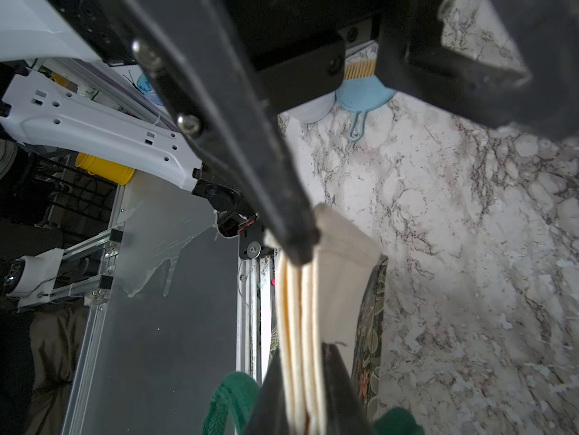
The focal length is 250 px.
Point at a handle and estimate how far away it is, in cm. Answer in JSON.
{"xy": [353, 136], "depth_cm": 43.7}
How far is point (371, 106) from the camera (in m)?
0.43
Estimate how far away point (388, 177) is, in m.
0.38
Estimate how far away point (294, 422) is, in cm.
6.5
